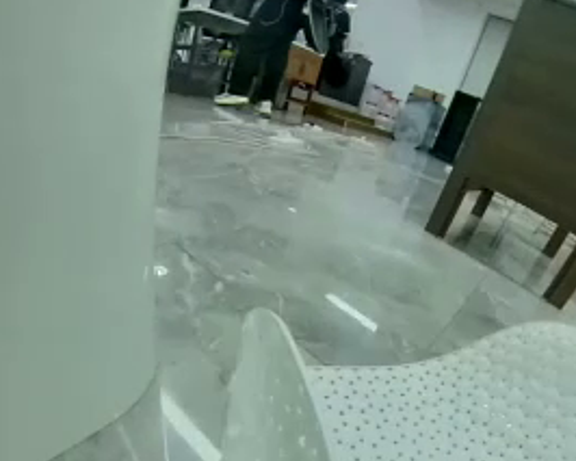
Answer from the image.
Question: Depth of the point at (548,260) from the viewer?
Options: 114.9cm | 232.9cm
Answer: 114.9cm

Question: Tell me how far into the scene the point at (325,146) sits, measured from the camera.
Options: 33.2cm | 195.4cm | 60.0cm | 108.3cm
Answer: 195.4cm

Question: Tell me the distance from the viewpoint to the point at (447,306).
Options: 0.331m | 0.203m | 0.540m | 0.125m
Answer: 0.540m

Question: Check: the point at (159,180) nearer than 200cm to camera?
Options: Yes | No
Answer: Yes

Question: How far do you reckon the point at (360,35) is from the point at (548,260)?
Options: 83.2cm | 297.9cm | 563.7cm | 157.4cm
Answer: 563.7cm

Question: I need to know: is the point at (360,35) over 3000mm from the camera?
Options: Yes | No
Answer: Yes

